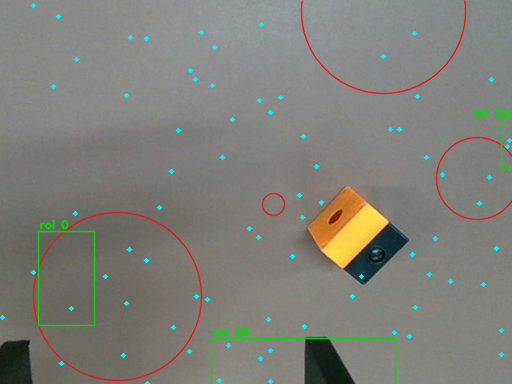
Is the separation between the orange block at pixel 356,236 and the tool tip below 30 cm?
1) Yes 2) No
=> 2) No
